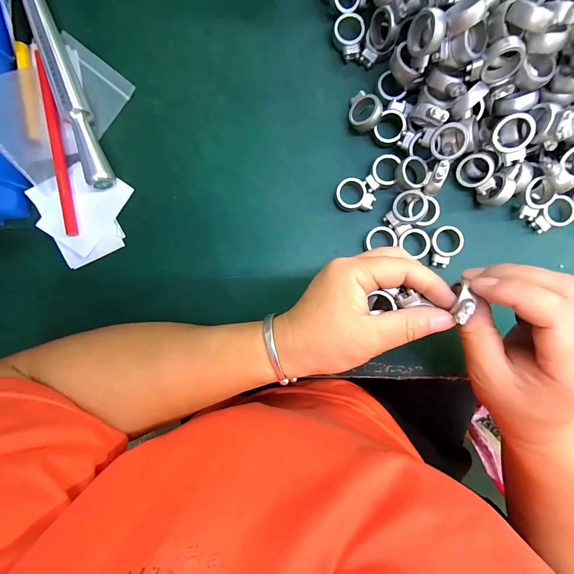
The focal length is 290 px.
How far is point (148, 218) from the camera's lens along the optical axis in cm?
26.0

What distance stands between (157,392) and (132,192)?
0.572ft

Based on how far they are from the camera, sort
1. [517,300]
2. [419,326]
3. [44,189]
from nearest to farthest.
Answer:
[517,300] < [419,326] < [44,189]

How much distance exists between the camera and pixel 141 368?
193 millimetres

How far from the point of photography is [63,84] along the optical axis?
0.23m

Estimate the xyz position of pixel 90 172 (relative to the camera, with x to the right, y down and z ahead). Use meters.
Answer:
(-0.162, -0.094, 0.238)

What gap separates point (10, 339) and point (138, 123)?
241mm

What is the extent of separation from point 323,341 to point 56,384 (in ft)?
0.57

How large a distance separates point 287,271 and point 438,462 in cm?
29.5

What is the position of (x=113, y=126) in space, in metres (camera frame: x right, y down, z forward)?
(-0.153, -0.142, 0.255)

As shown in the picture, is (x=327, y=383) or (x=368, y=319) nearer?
(x=368, y=319)

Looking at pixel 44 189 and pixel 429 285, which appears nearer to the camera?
pixel 429 285

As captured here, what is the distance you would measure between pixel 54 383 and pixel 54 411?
0.102 feet

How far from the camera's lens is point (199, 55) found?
254 millimetres

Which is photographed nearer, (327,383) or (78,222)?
(78,222)

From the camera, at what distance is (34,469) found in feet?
0.42

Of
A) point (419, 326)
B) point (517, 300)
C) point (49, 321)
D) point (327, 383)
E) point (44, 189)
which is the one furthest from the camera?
point (327, 383)

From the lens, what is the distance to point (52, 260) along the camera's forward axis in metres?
0.26

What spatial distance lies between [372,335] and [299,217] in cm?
12.8

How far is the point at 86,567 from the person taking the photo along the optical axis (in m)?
0.11

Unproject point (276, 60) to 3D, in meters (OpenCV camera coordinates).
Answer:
(-0.009, -0.197, 0.251)

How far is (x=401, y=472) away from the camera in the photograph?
19.9 cm

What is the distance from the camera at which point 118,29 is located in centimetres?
25.1
